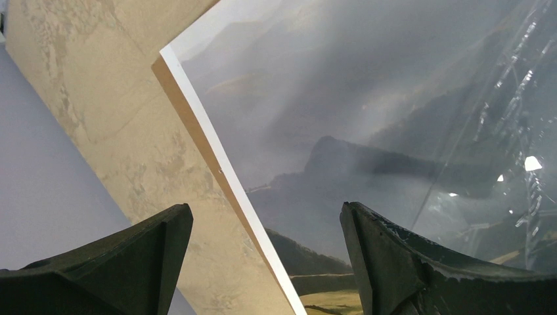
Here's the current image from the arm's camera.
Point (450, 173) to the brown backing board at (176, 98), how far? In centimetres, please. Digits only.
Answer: 19.4
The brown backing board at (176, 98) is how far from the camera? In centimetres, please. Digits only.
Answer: 22.1
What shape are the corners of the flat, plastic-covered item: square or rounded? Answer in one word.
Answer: Square
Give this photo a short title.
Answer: Gripper above a plastic-wrapped picture
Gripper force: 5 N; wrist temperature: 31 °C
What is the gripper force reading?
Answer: The gripper force reading is 5 N.
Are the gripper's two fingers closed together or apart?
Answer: Apart
